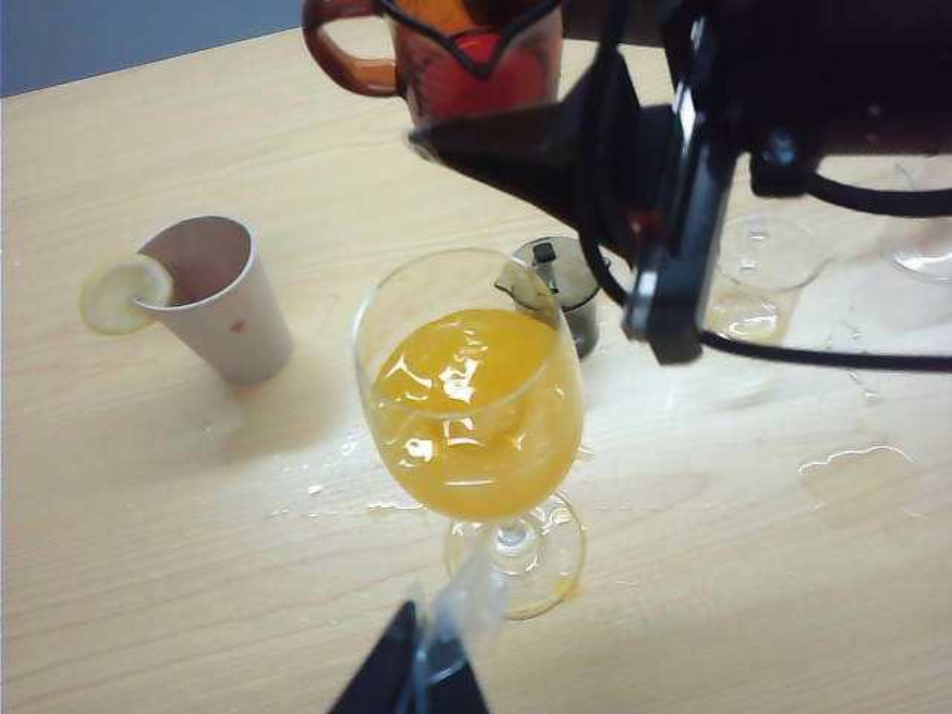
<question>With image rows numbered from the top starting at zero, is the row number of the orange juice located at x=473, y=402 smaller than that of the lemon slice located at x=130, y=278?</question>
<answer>No</answer>
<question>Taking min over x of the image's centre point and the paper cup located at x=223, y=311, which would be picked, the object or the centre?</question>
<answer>The object</answer>
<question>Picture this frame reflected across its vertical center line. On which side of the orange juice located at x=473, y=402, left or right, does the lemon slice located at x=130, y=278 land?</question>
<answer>Right</answer>
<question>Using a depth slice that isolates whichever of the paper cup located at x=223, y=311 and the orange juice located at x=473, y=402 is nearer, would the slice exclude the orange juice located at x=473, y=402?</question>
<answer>No</answer>
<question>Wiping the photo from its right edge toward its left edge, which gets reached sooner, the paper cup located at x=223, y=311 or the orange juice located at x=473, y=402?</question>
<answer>The orange juice</answer>
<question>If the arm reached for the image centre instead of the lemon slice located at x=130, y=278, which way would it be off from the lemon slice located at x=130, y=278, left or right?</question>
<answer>Right</answer>
